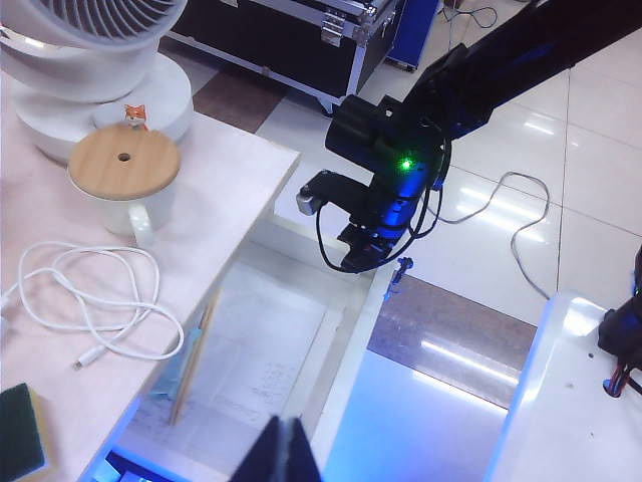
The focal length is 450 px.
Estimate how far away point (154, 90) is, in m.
0.58
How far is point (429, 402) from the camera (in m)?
1.22
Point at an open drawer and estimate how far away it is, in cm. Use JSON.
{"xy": [270, 350], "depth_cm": 62.6}
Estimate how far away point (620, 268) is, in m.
1.64
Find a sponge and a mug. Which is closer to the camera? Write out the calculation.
Sponge: at (17, 432), depth ≈ 34.4 cm
Mug: at (126, 177), depth ≈ 44.9 cm
Depths: 34.4 < 44.9
Closer to the camera: sponge
